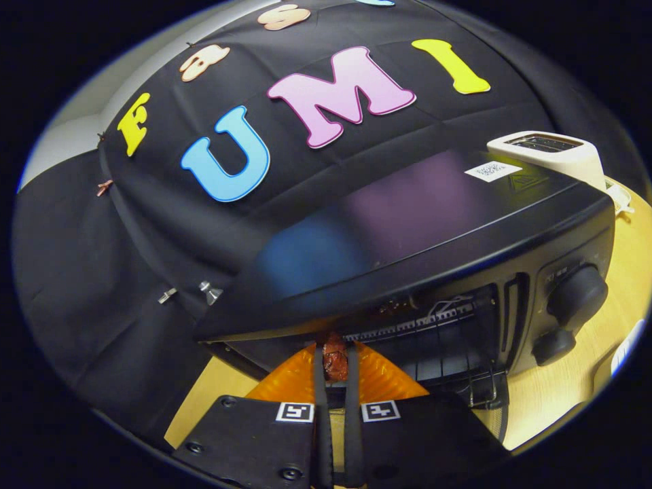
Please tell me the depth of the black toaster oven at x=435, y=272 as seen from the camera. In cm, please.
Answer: 7.4 cm or so.
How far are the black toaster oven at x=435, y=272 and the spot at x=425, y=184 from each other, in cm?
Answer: Estimated: 11.1 cm.
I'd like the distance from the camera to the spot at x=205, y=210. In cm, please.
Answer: About 72.5 cm.
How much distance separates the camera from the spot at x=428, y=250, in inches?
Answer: The camera is 3.4 in from the spot at x=428, y=250.
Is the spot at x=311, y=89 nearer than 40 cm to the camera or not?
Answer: nope
